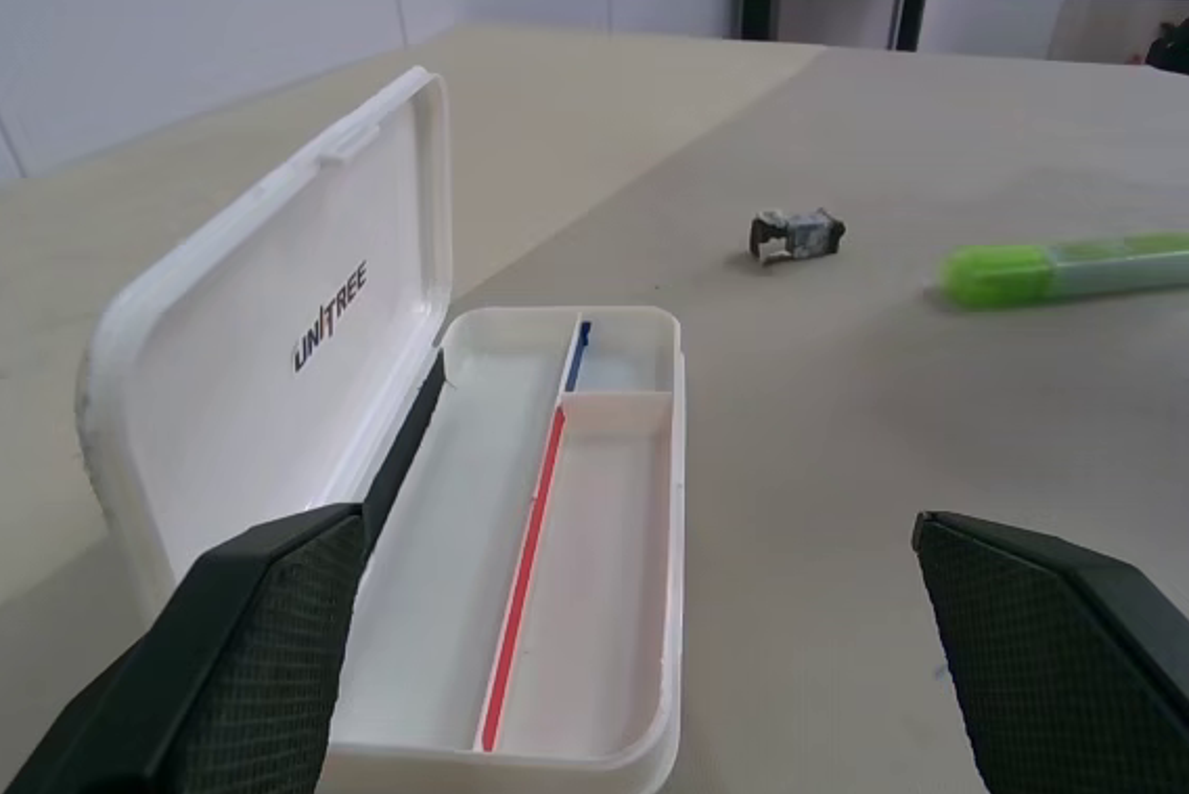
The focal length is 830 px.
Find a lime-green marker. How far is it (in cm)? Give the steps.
Position in the image: (1093, 265)
Opposite edges: (1085, 241), (1089, 296)
Size in pixels = sqrt((1089 - 1085)^2 + (296 - 241)^2) = 55 px
Real size ≈ 2.3 cm
Distance = focal length * real size / size in pixels = 830 * 2.3 / 55 = 34.7 cm
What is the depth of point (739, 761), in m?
0.173
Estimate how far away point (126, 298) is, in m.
0.120
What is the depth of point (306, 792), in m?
0.080
